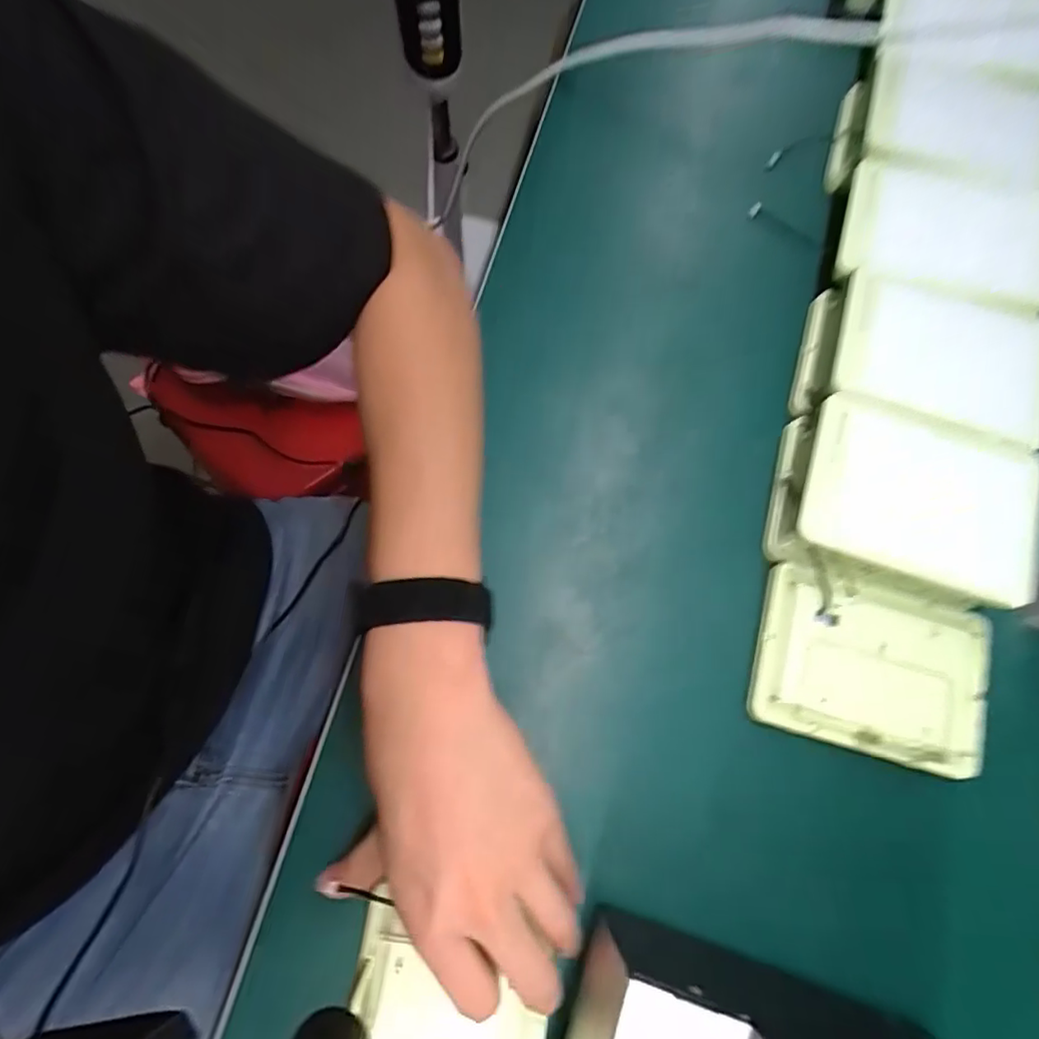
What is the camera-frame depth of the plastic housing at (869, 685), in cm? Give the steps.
Edges: (756, 639), (986, 705)
Actual span parallel to the image plane ≈ 14.4 cm
Apparent span = √((986 − 756)² + (705 − 639)²) = 239 px
Focal length ≈ 580 px
Depth = focal length × actual span / apparent span = 580 × 14.4 / 239 = 34.9 cm
